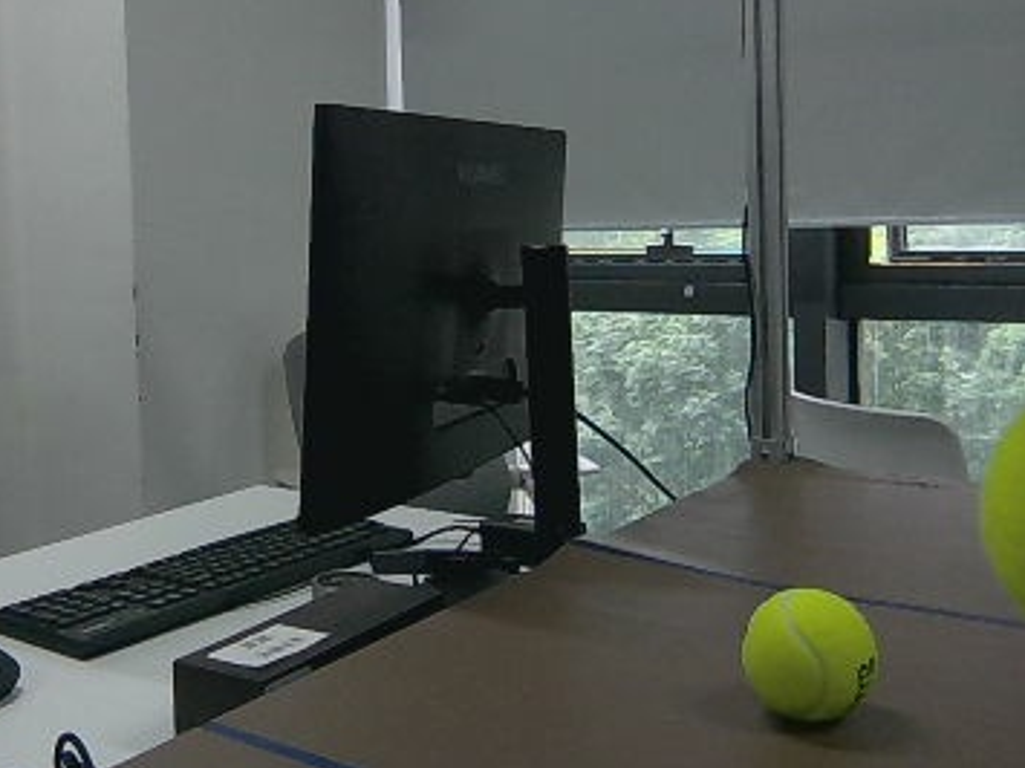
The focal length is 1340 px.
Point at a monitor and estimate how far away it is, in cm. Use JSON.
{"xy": [437, 281], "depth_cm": 112.1}
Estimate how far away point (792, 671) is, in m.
0.684
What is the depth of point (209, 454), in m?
2.495
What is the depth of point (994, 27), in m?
2.367
